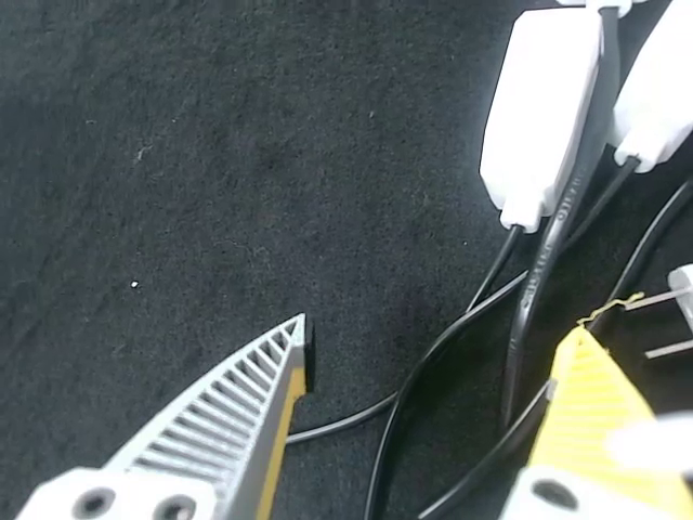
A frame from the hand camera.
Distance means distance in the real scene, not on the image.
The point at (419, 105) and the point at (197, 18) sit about 10.1 centimetres from each other.
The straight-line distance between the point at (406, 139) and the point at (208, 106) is 7.8 centimetres.
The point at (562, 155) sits 12.4 centimetres from the camera.
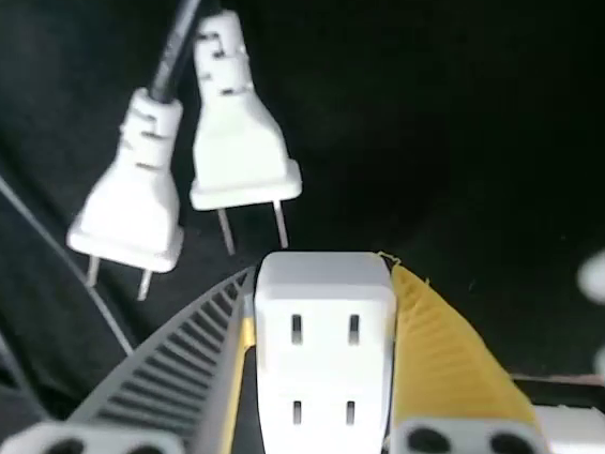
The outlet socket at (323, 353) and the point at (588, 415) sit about 12.3 centimetres from each other.
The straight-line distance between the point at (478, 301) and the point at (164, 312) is 9.2 centimetres.
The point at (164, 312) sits 13.8 centimetres from the camera.
